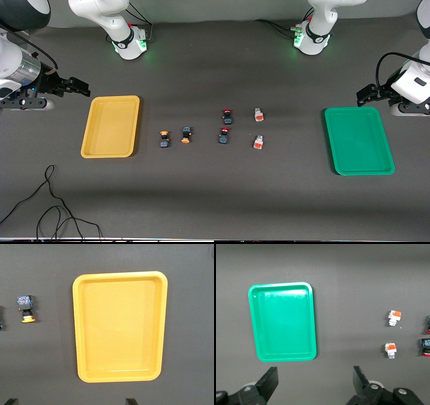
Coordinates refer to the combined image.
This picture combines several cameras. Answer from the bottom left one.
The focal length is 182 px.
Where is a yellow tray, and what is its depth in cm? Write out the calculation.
Location: (119, 326)
Edge pixels: (119, 273), (123, 381)
Span in the image = √((123 - 119)² + (381 - 273)²) = 108 px
Actual span ≈ 33.5 cm
Distance from the camera = focal length · actual span / span in the image = 182 · 33.5 / 108 = 56.5 cm
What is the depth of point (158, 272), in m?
0.49
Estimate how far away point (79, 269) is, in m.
0.52
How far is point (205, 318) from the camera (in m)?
0.55
